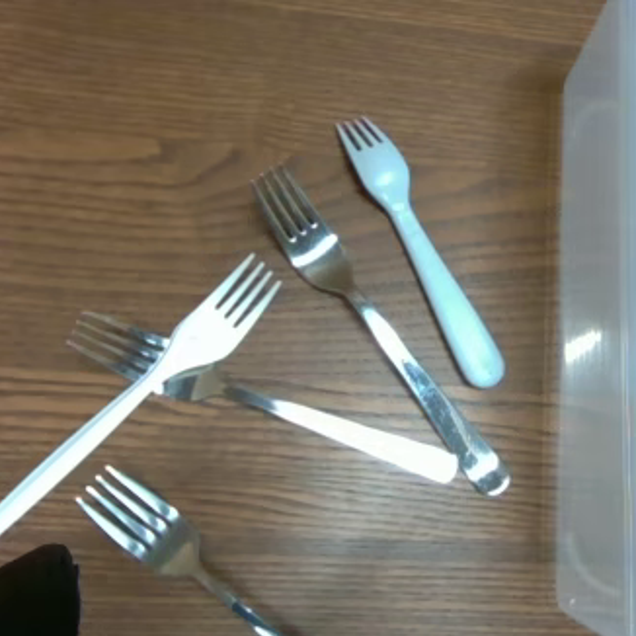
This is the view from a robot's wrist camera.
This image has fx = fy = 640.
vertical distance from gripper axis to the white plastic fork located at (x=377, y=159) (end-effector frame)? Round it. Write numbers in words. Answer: up: two centimetres
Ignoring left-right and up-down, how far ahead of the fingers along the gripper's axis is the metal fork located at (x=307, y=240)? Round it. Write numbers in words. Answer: twenty-four centimetres
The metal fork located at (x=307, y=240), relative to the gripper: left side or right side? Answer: left
